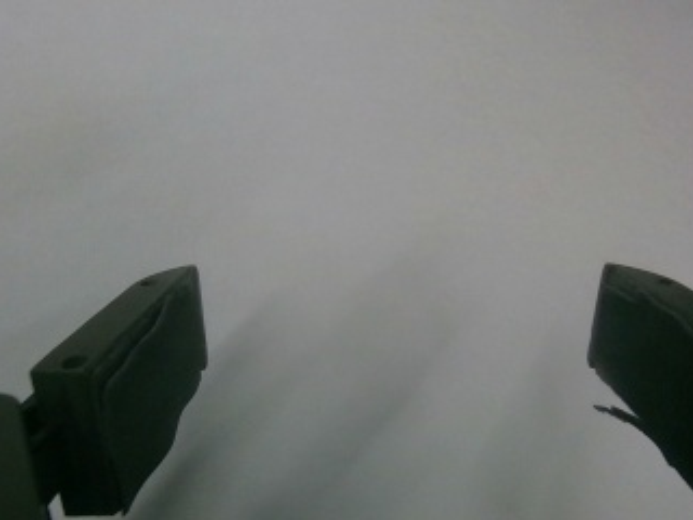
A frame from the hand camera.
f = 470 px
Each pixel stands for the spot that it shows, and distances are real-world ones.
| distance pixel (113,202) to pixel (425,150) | 10.4 centimeters |
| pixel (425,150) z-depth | 16.9 centimeters |
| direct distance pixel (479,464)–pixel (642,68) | 20.1 centimeters |
